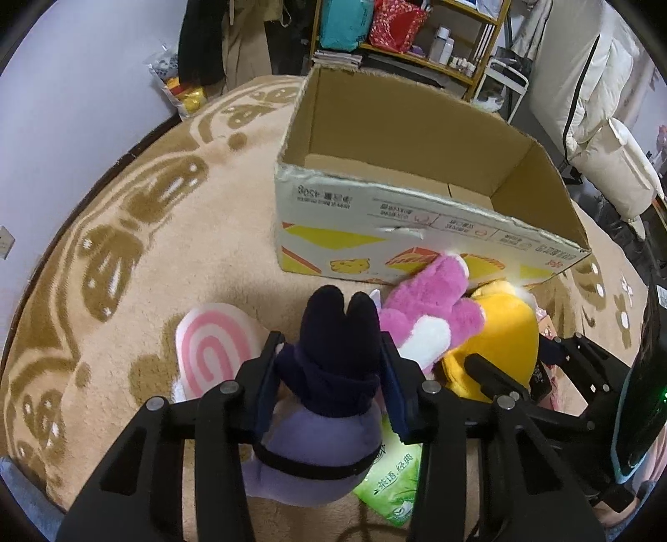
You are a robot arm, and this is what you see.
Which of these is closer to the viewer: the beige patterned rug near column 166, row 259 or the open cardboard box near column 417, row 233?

The open cardboard box is nearer the lens.

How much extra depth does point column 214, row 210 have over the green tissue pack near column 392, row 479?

The gap is 106mm.

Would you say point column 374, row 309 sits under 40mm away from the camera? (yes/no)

no

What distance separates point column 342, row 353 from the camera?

Roughly 89mm from the viewpoint.

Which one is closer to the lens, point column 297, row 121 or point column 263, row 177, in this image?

Point column 297, row 121, by the look of it.

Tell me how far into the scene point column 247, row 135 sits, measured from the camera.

Close to 269mm.

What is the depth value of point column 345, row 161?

Looks like 259mm.

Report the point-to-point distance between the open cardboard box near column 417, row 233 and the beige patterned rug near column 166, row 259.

Somewhere around 200mm.

